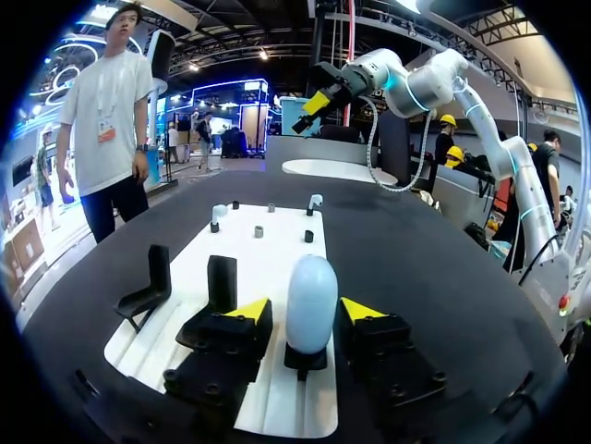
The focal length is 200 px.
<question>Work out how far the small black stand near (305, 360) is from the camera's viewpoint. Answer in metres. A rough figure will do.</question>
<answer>0.08 meters</answer>
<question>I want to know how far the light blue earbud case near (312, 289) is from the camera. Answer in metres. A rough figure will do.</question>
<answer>0.08 meters</answer>
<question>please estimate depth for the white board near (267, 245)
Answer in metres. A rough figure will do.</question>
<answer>0.21 meters</answer>
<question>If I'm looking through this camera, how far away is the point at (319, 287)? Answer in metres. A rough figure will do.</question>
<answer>0.08 meters</answer>
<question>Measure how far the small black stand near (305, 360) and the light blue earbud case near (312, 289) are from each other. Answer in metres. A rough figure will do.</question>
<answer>0.04 meters</answer>
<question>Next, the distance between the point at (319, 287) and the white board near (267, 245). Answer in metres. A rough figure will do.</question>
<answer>0.14 meters</answer>
